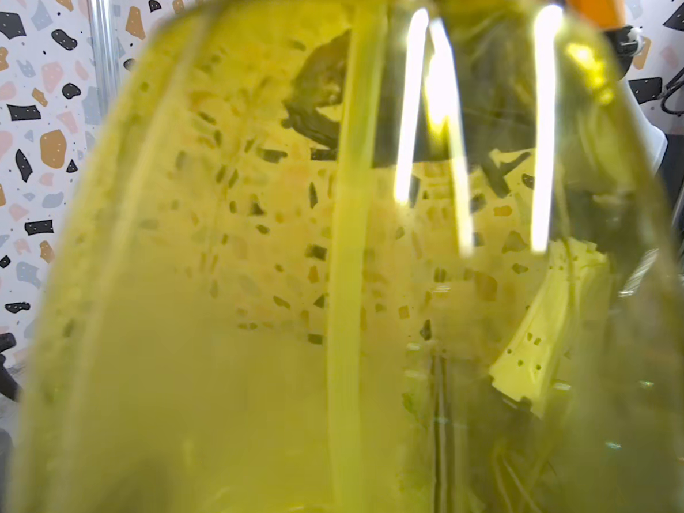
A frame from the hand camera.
How far away does the point at x=79, y=100 sit from the point where this was shot? In cm, please. Return JSON.
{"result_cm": 73}
Is the point at x=37, y=254 less than 100 cm out from the lens? Return JSON.
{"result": true}
what is distance of the point at x=634, y=80 to the camera
In cm, please. Return JSON.
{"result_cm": 60}
Find the distance between the point at x=672, y=52 and the camera. In cm, please. Return JSON.
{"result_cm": 58}
From this vantage point, how far off is the point at x=5, y=116? In cm, please. Return JSON.
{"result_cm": 61}
